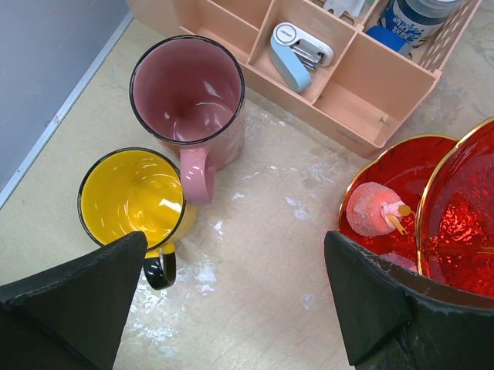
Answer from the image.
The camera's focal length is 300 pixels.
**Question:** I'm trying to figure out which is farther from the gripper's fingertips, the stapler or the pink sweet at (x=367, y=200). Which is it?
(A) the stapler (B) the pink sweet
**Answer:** (A) the stapler

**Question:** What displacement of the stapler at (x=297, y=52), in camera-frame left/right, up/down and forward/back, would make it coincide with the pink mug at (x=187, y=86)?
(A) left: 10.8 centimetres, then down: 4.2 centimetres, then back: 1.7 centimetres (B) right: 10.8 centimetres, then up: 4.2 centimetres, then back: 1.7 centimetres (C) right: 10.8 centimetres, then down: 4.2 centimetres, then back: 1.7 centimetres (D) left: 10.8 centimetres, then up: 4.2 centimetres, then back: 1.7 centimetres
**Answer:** (A) left: 10.8 centimetres, then down: 4.2 centimetres, then back: 1.7 centimetres

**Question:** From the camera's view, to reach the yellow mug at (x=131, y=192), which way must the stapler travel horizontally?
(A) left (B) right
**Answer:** (A) left

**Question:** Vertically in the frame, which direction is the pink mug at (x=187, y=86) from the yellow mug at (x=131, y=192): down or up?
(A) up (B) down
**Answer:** (A) up

